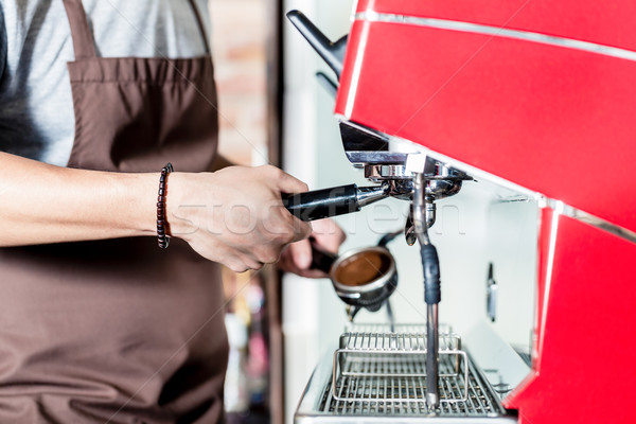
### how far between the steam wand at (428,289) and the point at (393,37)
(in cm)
22.3

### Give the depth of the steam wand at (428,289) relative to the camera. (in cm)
74.3

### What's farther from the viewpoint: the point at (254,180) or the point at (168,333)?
point at (168,333)

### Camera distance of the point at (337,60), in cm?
79.1

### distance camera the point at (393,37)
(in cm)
75.8

